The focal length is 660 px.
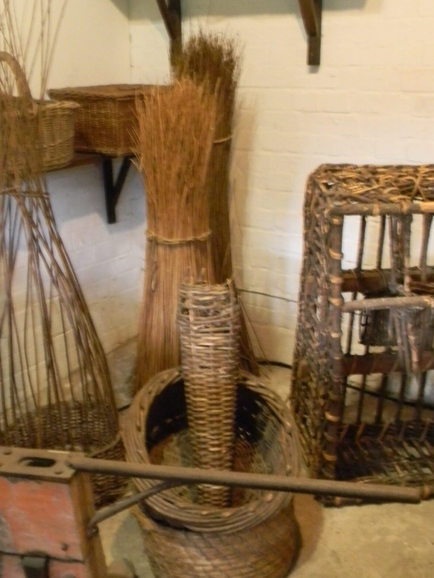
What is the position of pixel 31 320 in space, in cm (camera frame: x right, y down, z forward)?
(-70, 12, 245)

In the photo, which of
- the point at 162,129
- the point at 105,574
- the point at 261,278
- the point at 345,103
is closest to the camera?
the point at 105,574

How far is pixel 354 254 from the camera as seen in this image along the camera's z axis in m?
2.47

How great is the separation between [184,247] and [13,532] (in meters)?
0.98

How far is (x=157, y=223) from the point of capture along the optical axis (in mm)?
2033

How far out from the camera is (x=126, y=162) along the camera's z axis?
262cm

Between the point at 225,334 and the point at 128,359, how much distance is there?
1.16 m

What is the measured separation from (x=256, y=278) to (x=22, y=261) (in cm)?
95

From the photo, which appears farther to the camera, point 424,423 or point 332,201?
point 424,423

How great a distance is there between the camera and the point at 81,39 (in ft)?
8.00

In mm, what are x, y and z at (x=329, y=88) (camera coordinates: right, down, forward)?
(399, -717, 2330)

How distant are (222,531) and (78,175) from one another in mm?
1524

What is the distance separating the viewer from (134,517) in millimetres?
1889

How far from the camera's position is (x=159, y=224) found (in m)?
2.03

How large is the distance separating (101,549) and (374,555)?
31.4 inches

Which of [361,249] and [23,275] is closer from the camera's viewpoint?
[361,249]

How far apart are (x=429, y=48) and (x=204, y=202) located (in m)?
0.89

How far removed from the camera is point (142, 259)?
295 centimetres

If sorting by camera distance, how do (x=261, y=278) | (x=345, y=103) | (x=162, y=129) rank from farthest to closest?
(x=261, y=278) > (x=345, y=103) > (x=162, y=129)

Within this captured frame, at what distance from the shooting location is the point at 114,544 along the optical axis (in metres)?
1.90

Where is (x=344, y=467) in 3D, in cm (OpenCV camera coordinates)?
(40, 56, 209)

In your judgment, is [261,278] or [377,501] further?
[261,278]

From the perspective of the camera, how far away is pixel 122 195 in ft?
9.12
